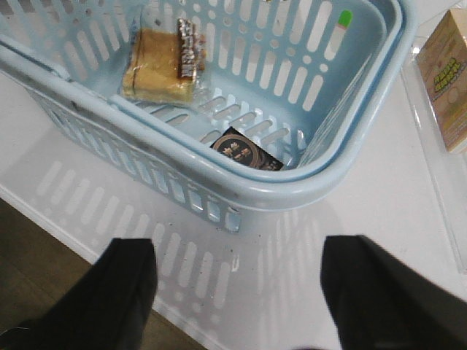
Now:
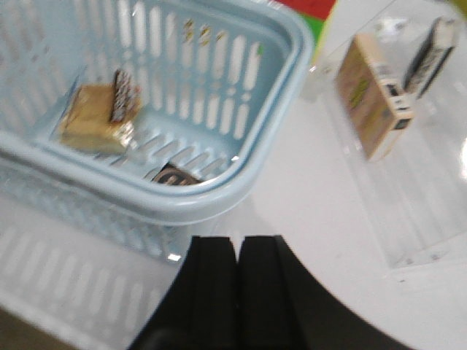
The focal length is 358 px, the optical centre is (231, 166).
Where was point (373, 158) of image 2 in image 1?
[454, 150]
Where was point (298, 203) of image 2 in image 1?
[362, 188]
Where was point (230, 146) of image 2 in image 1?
[295, 117]
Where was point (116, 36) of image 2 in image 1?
out of view
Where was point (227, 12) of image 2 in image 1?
out of view
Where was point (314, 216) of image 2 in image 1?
[378, 206]
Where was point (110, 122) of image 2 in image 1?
[179, 77]
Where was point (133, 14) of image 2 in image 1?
out of view
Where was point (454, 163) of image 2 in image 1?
out of view
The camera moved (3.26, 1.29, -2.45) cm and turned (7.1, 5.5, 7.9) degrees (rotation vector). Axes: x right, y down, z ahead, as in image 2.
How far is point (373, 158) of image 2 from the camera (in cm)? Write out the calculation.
Same point in image 1: (454, 150)
Lens distortion: small
With the camera's turn undone = (454, 150) rotated by (-7.1, -5.5, -7.9) degrees = (407, 167)
Disparity in x = 407 − 373 = 34 px
Pixels from centre = 407 − 231 = 176 px
Depth = (focal length × move right − pixels from centre × move ahead) / disparity = (358 × 3.26 − 176 × (-2.45)) / 34 = (1167.08 − (-431.2)) / 34 = 1598.28 / 34 = 47.0 cm
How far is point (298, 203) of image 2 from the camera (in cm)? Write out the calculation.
Same point in image 1: (362, 188)
Lens distortion: small
With the camera's turn undone = (362, 188) rotated by (-7.1, -5.5, -7.9) degrees = (330, 216)
Disparity in x = 330 − 298 = 32 px
Pixels from centre = 330 − 231 = 99 px
Depth = (focal length × move right − pixels from centre × move ahead) / disparity = (358 × 3.26 − 99 × (-2.45)) / 32 = (1167.08 − (-242.55)) / 32 = 1409.63 / 32 = 44.1 cm
